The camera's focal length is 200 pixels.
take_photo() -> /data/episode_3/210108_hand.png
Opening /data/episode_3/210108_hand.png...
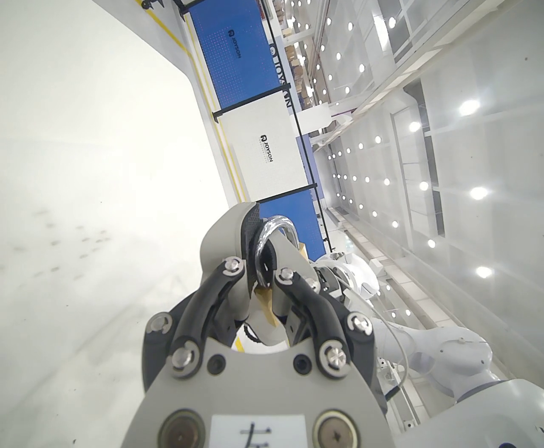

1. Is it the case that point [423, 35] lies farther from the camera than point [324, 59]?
No
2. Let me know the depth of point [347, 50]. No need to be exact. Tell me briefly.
Looking through the camera, point [347, 50] is about 8.2 m away.
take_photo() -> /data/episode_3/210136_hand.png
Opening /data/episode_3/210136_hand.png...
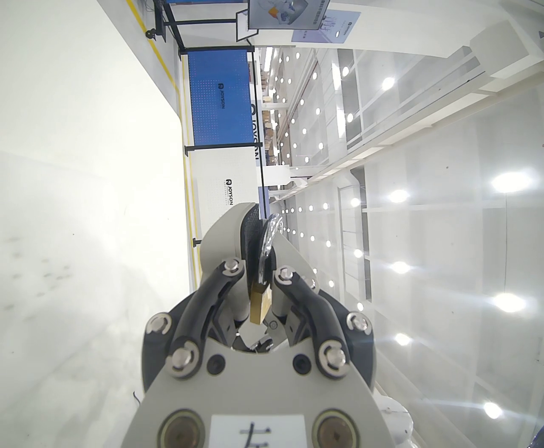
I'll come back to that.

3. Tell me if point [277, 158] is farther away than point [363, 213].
Yes
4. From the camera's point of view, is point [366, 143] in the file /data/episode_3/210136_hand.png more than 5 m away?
Yes
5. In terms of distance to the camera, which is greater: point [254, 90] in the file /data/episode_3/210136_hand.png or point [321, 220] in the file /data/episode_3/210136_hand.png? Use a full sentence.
Depth comparison of point [254, 90] in the file /data/episode_3/210136_hand.png and point [321, 220] in the file /data/episode_3/210136_hand.png: the farther is point [321, 220] in the file /data/episode_3/210136_hand.png.
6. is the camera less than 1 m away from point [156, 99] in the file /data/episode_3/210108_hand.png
Yes
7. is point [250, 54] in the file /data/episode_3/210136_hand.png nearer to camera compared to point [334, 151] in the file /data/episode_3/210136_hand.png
Yes
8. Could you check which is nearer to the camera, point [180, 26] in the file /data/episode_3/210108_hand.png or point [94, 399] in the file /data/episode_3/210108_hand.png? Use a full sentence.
Of point [180, 26] in the file /data/episode_3/210108_hand.png and point [94, 399] in the file /data/episode_3/210108_hand.png, the camera is closer to point [94, 399] in the file /data/episode_3/210108_hand.png.
